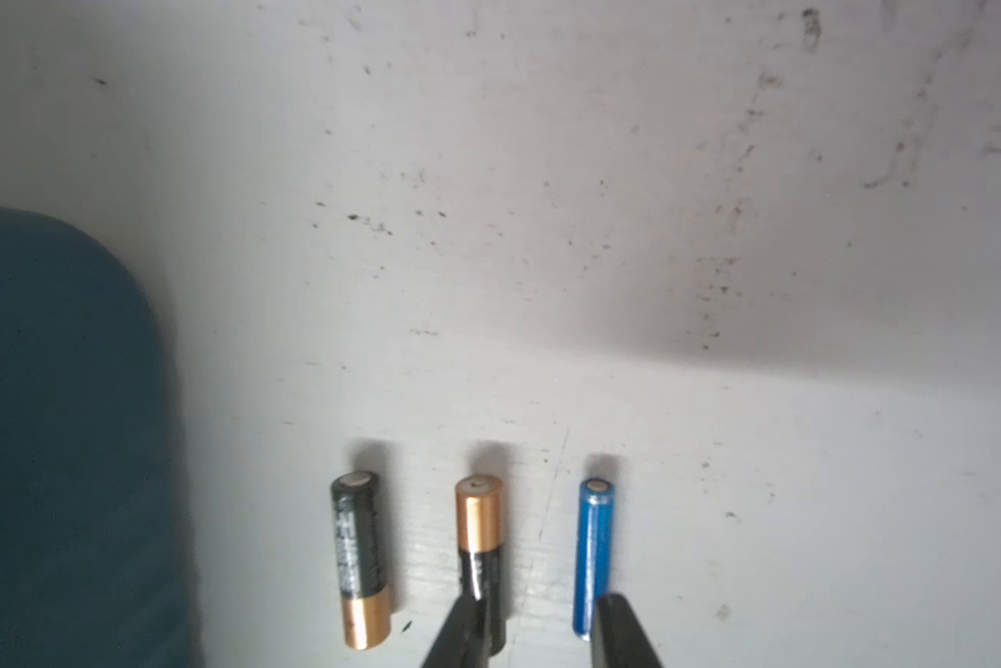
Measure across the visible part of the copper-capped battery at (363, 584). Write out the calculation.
Actual size: about 5.1 cm
Edge pixels: (354, 472), (369, 648)
Size in the image = sqrt((369 - 354)^2 + (648 - 472)^2) = 177 px
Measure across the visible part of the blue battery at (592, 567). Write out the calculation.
Actual size: about 4.5 cm
Edge pixels: (588, 639), (598, 478)
Size in the image = sqrt((598 - 588)^2 + (639 - 478)^2) = 161 px
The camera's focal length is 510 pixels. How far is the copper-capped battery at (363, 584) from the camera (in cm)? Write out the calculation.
Distance from the camera = focal length * actual size / size in the image = 510 * 5.1 / 177 = 14.7 cm
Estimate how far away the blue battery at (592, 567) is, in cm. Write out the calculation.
Distance from the camera = focal length * actual size / size in the image = 510 * 4.5 / 161 = 14.3 cm
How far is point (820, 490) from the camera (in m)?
0.14
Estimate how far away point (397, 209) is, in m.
0.15
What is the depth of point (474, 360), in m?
0.15
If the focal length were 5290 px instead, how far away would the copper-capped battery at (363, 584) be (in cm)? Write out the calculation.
Distance from the camera = focal length * actual size / size in the image = 5290 * 5.1 / 177 = 152.4 cm
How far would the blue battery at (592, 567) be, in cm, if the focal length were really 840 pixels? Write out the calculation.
Distance from the camera = focal length * actual size / size in the image = 840 * 4.5 / 161 = 23.5 cm
